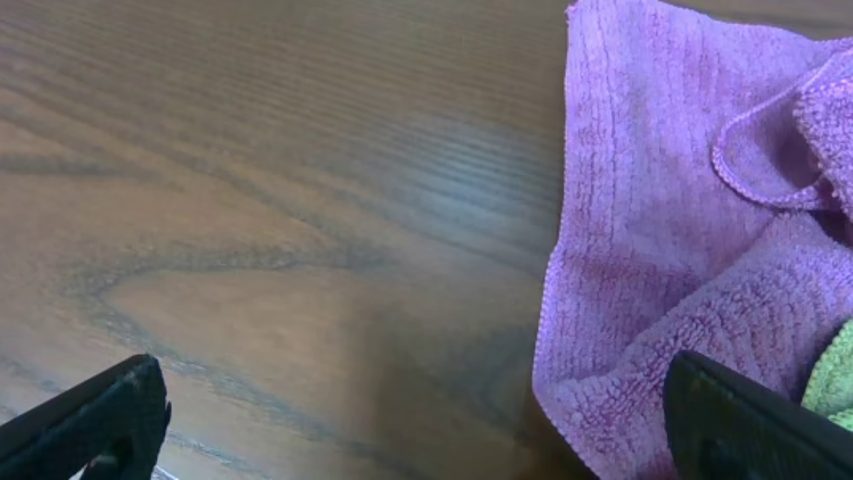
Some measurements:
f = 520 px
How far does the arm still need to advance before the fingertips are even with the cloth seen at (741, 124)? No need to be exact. About 142 millimeters, forward only.
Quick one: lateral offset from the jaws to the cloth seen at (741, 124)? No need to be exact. Approximately 142 millimeters right.
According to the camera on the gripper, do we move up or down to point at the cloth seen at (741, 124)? In the picture, up.
